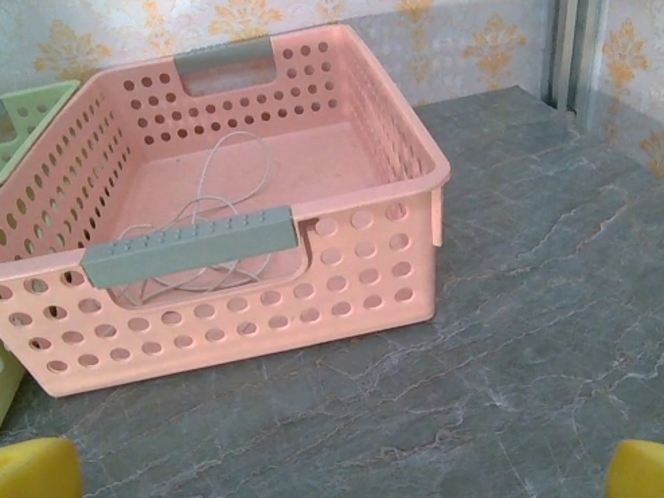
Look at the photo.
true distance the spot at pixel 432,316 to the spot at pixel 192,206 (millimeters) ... 210
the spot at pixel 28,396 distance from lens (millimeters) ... 257
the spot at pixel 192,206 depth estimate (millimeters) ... 386
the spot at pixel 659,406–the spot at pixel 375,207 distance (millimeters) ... 136
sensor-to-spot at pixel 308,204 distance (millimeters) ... 200
